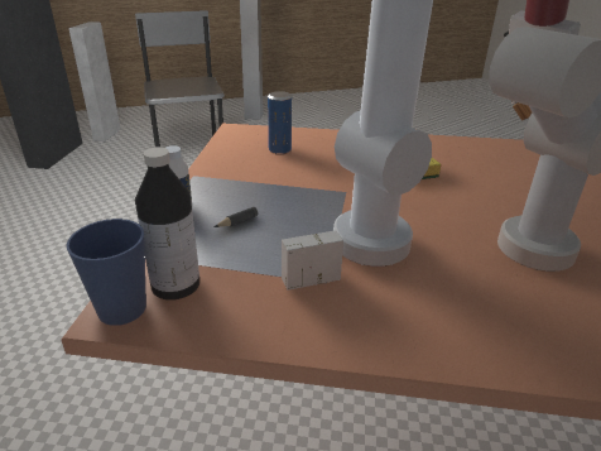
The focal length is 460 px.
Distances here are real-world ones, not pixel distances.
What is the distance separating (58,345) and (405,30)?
5.173 feet

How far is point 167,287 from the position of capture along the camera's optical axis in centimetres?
62.2

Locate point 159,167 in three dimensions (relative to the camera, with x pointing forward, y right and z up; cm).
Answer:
(55.0, -17.1, 7.1)

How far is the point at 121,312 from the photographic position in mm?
580

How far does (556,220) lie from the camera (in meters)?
0.68

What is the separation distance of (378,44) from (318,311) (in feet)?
1.15

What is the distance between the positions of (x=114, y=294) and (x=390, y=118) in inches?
16.34

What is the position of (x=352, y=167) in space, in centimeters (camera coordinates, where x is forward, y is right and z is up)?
(66.6, 7.5, 8.4)

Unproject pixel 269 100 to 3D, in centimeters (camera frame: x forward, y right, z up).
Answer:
(98.9, -6.8, 27.2)

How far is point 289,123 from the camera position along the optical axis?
3.339 ft

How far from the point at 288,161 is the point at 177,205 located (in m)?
0.49

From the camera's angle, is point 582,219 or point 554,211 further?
point 582,219

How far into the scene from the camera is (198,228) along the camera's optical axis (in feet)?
2.58

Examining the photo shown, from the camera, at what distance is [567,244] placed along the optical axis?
70.9cm

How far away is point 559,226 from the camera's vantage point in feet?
2.27

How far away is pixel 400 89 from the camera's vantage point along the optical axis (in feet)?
1.92

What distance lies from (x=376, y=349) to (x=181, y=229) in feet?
0.94

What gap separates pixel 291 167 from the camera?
996 millimetres

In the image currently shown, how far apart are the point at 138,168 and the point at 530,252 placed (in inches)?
99.02
